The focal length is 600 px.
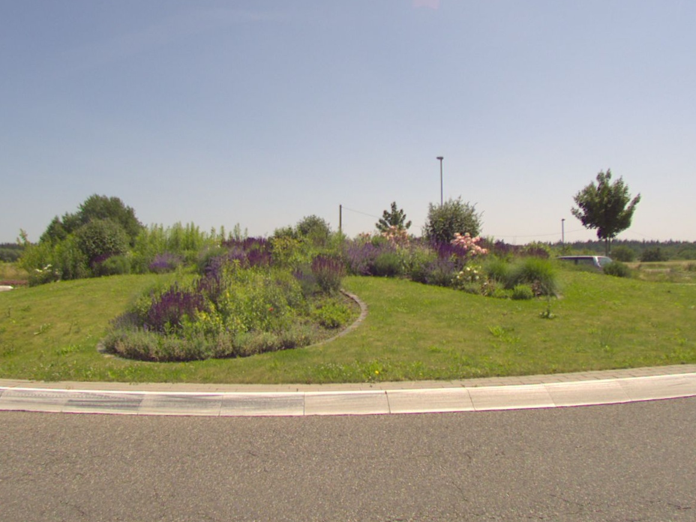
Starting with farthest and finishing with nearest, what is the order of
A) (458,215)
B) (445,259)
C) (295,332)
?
1. (458,215)
2. (445,259)
3. (295,332)

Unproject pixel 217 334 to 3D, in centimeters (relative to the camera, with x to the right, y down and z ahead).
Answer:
(-165, 90, 746)

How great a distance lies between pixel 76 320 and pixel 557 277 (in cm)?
891

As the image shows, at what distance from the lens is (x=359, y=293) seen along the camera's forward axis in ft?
37.5

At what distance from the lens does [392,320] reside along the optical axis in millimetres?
9251

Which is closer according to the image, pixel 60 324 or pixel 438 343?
pixel 438 343

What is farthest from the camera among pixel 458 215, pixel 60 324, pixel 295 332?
pixel 458 215

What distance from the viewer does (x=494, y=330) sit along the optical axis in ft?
28.0

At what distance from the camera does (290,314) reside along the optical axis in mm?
8635

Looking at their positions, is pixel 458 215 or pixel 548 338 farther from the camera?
pixel 458 215

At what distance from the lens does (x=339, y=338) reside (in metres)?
8.02

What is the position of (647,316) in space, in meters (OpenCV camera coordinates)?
(4.74, 0.86, 9.98)

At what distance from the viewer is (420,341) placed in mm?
8057

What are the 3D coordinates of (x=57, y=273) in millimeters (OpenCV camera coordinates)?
(-8404, 361, 16651)

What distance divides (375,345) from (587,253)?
57.9 m

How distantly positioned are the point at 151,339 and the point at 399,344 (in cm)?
315

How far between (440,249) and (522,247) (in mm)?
6990

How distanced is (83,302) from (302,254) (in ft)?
17.0

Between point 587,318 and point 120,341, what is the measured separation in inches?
272

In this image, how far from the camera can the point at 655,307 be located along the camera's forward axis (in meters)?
10.9

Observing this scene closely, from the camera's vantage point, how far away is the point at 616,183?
129 feet

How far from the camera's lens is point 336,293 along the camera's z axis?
1113 centimetres
